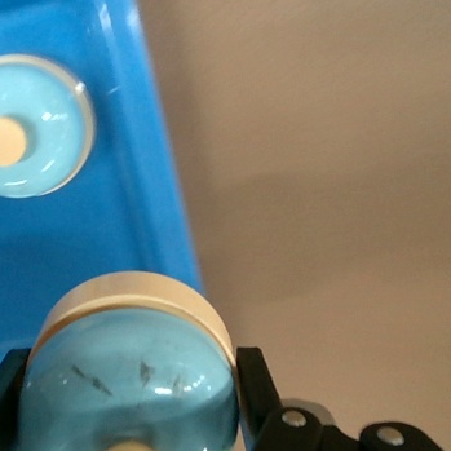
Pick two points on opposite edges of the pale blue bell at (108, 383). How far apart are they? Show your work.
Actual size ≈ 5.6 cm
Endpoints: (22, 383), (237, 383)
Size in the image = 237 - 22 = 215 px
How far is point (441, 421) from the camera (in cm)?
28.6
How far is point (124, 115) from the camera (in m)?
0.204
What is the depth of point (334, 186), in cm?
24.5
